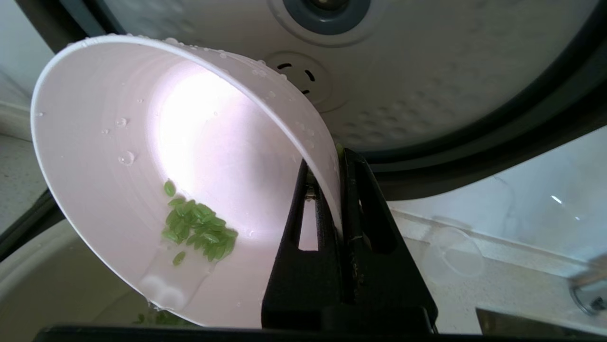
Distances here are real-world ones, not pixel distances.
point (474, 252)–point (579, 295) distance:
189 mm
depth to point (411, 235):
487 mm
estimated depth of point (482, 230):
476 mm
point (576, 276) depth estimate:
505 mm
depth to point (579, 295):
497 mm
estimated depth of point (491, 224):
468 mm
